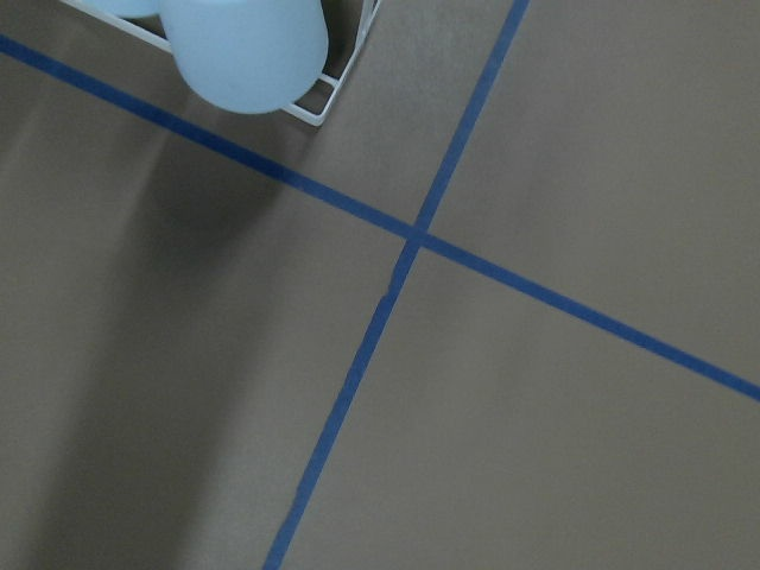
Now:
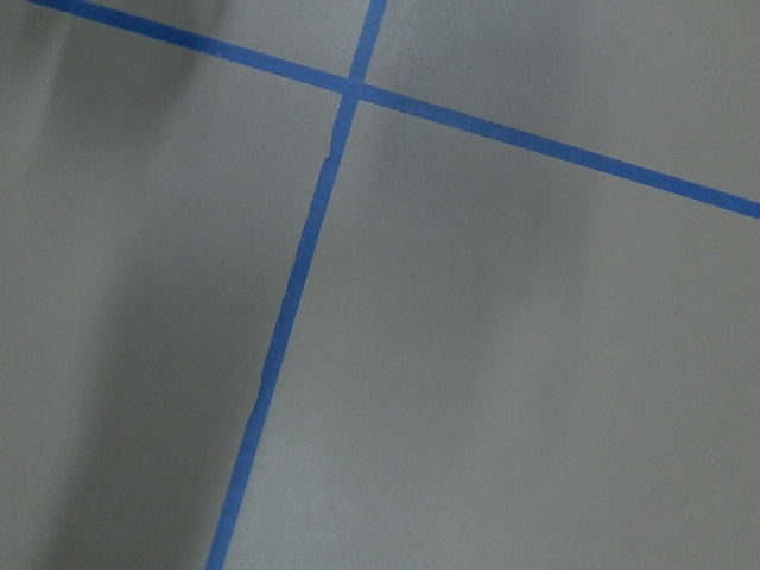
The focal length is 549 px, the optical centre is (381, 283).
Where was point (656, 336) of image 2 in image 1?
[648, 494]
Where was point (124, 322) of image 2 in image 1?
[175, 426]
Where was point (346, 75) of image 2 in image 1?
[412, 223]
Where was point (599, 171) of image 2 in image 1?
[620, 340]
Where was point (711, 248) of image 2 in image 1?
[705, 421]
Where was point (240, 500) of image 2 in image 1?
out of view
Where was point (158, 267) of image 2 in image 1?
[215, 378]
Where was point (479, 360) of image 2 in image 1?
[493, 498]
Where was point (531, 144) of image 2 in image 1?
[565, 308]
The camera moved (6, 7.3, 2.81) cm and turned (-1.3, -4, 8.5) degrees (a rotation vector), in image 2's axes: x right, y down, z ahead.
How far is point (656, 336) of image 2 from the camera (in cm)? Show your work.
In image 1: (648, 494)
Lens distortion: small
Corrected for the turn = (648, 494) rotated by (1.3, 4, -8.5) degrees = (723, 442)
Parallax in y = 442 - 336 = 106 px
Pixels from centre = 442 - 283 = 159 px
Depth = (focal length · move down - pixels from centre · move ahead) / parallax = (549 · 7.3 - 159 · 2.81) / 106 = (4007.7 - 446.79) / 106 = 3560.91 / 106 = 33.6 cm
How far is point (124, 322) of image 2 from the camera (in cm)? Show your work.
In image 1: (175, 426)
Lens distortion: small
Corrected for the turn = (175, 426) rotated by (1.3, 4, -8.5) degrees = (240, 435)
Parallax in x = 240 - 124 = 116 px
Pixels from centre = 240 - 381 = -141 px
Depth = (focal length · move right - pixels from centre · move ahead) / parallax = (549 · 6 - (-141) · 2.81) / 116 = (3294 - (-396.21)) / 116 = 3690.21 / 116 = 31.8 cm
